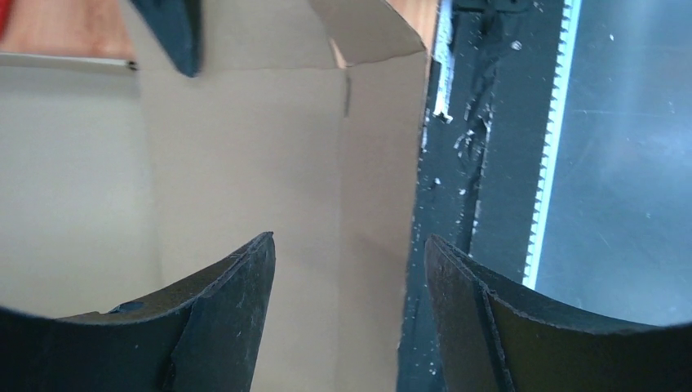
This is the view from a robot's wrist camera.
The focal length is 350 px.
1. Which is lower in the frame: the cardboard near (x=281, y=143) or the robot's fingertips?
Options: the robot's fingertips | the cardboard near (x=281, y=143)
the robot's fingertips
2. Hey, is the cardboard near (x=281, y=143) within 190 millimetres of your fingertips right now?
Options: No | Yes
Yes
